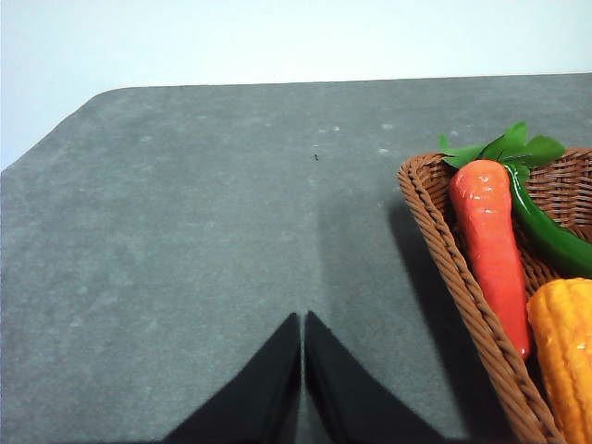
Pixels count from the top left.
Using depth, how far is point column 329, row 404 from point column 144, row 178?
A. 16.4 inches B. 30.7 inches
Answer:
A
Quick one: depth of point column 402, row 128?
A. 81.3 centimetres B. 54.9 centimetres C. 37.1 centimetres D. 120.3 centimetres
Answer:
B
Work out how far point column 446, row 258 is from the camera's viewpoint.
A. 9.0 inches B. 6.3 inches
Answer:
A
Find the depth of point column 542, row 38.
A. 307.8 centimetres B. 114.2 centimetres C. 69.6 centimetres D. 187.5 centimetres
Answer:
C
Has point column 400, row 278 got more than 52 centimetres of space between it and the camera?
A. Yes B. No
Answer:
B
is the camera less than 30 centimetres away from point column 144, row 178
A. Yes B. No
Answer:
B
